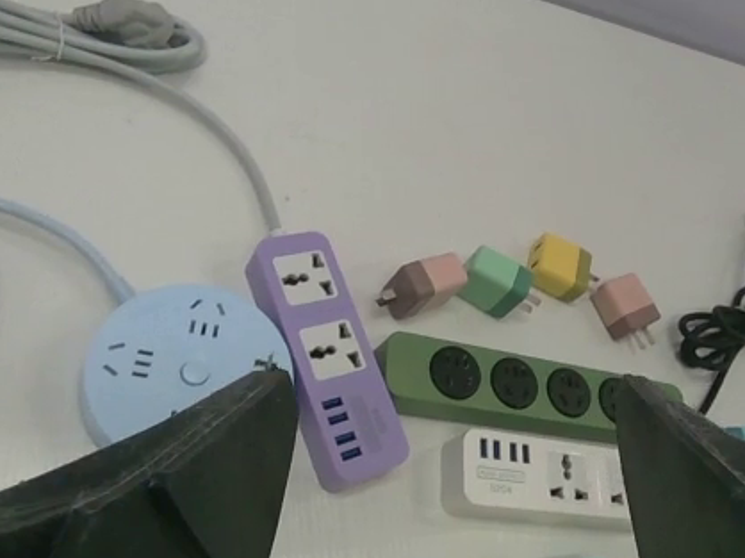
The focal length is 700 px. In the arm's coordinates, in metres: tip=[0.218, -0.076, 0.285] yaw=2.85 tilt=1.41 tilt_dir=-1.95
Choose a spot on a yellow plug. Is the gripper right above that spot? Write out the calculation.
Yellow plug: pixel (560, 262)
Spot straight below the gripper: (215, 556)
Gap right in the picture ~ 0.217 m
Gap up in the picture ~ 0.235 m
Picture right, in the arm's axes = (cos(yaw), sin(yaw)) = (cos(2.85), sin(2.85)) = (-0.958, 0.287)
Picture up, in the arm's axes = (-sin(yaw), cos(yaw)) = (-0.287, -0.958)
Move = gap right * picture right + gap up * picture up = 0.217 * (-0.958, 0.287) + 0.235 * (-0.287, -0.958) = (-0.275, -0.163) m
New position = tip + move = (0.218, -0.076) + (-0.275, -0.163) = (-0.057, -0.239) m
Distance to move = sqrt((-0.275)**2 + (-0.163)**2) = 0.320 m
Lined up (within 0.02 m)? 0.320 >= 0.02, so no
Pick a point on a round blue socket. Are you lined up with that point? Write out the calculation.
Round blue socket: pixel (175, 343)
Spot straight below the gripper: (215, 556)
Gap right in the picture ~ -0.045 m
Gap up in the picture ~ 0.104 m
Picture right, in the arm's axes = (cos(yaw), sin(yaw)) = (cos(2.85), sin(2.85)) = (-0.958, 0.287)
Picture up, in the arm's axes = (-sin(yaw), cos(yaw)) = (-0.287, -0.958)
Move = gap right * picture right + gap up * picture up = -0.045 * (-0.958, 0.287) + 0.104 * (-0.287, -0.958) = (0.013, -0.113) m
New position = tip + move = (0.218, -0.076) + (0.013, -0.113) = (0.231, -0.189) m
Distance to move = sqrt(0.013**2 + (-0.113)**2) = 0.114 m
Lined up (within 0.02 m)? 0.114 >= 0.02, so no
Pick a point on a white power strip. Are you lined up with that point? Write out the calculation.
White power strip: pixel (499, 476)
Spot straight below the gripper: (215, 556)
Gap right in the picture ~ 0.158 m
Gap up in the picture ~ 0.058 m
Picture right, in the arm's axes = (cos(yaw), sin(yaw)) = (cos(2.85), sin(2.85)) = (-0.958, 0.287)
Picture up, in the arm's axes = (-sin(yaw), cos(yaw)) = (-0.287, -0.958)
Move = gap right * picture right + gap up * picture up = 0.158 * (-0.958, 0.287) + 0.058 * (-0.287, -0.958) = (-0.168, -0.010) m
New position = tip + move = (0.218, -0.076) + (-0.168, -0.010) = (0.050, -0.086) m
Distance to move = sqrt((-0.168)**2 + (-0.010)**2) = 0.168 m
Lined up (within 0.02 m)? 0.168 >= 0.02, so no
